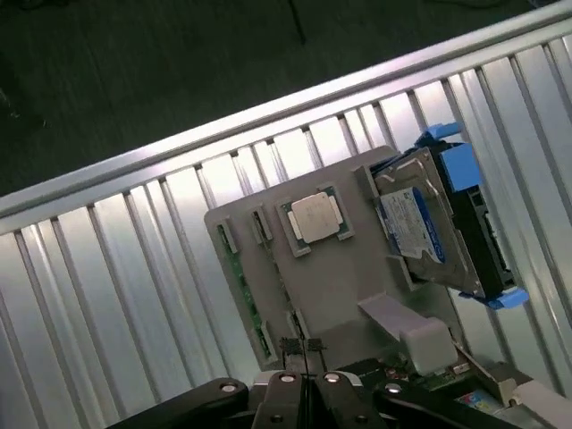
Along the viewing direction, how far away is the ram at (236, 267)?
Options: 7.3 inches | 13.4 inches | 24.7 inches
13.4 inches
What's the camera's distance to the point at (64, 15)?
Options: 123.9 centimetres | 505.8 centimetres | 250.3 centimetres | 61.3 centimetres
123.9 centimetres
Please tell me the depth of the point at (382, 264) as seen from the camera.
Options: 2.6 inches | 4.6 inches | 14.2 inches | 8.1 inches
14.2 inches
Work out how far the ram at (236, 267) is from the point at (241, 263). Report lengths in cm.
1.9 centimetres.
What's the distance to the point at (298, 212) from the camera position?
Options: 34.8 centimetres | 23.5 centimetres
34.8 centimetres
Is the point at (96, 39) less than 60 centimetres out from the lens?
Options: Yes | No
No
